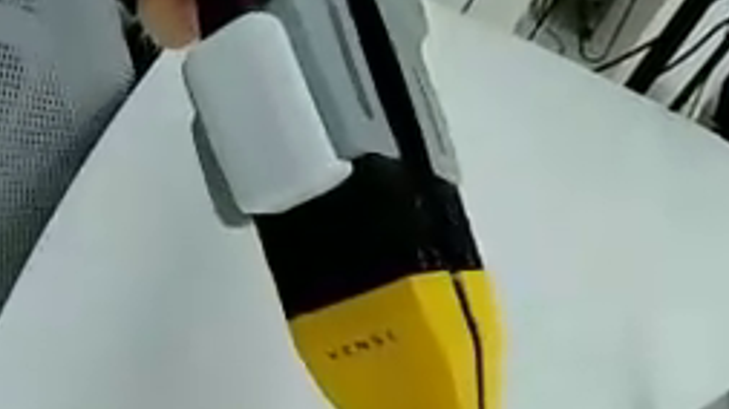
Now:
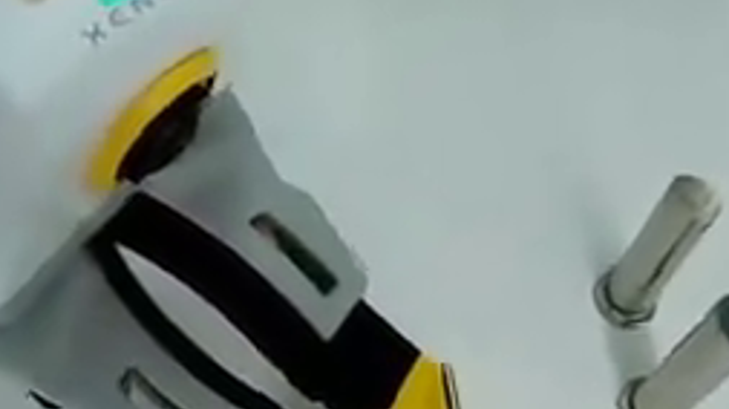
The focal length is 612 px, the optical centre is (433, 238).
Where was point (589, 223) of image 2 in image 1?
[635, 390]
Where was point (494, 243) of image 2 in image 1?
[567, 391]
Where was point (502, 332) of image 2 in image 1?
out of view
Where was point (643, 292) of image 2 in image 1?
out of view
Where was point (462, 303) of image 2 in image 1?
out of view
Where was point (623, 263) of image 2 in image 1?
out of view
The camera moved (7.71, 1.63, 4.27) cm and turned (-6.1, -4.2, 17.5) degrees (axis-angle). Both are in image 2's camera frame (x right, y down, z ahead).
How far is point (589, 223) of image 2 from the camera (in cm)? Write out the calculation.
In image 1: (635, 390)
Lens distortion: too large to triangulate
Estimated depth: about 25.8 cm
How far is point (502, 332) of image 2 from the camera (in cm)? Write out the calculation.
In image 1: out of view, so can't triangulate
Estimated depth: about 21.8 cm
